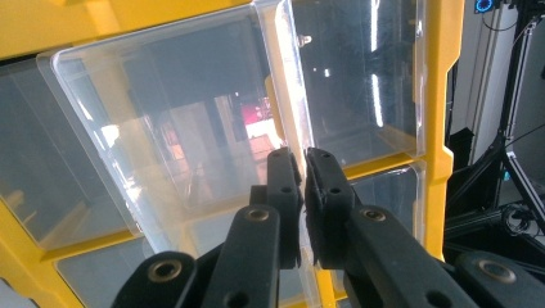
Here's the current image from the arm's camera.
| measured distance the spot at 161,135 to the spot at 507,14 (millimetres) | 2919 |
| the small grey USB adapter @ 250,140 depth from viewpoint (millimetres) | no small grey USB adapter visible |
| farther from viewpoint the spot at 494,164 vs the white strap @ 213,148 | not in view |
| depth at the drawer @ 193,135 (millimetres) | 170 |
